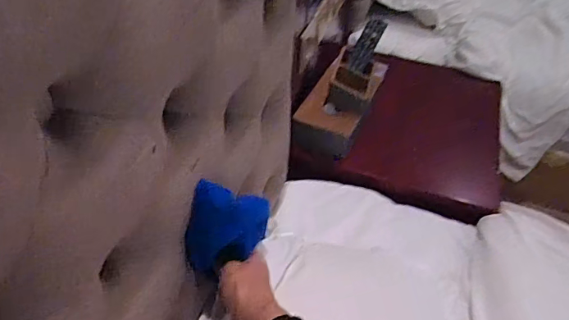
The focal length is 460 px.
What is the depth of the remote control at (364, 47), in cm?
105.1
